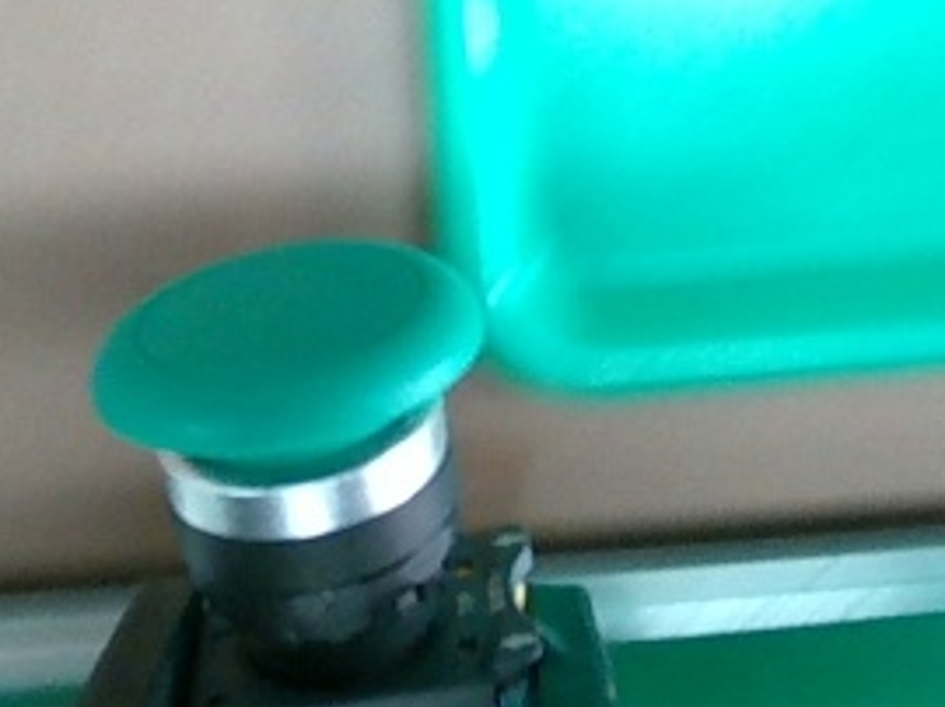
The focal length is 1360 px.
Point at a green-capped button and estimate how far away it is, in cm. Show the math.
Location: (267, 369)
Edges: (95, 398), (480, 328)
Span in the image = √((480 - 95)² + (398 - 328)²) = 391 px
Physical span ≈ 4.0 cm
Distance = focal length × physical span / span in the image = 1360 × 4.0 / 391 = 13.9 cm
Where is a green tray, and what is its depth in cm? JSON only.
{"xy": [852, 36], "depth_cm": 29.0}
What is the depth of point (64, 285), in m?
0.289
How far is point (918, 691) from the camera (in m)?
0.235
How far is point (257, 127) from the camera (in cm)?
28.7
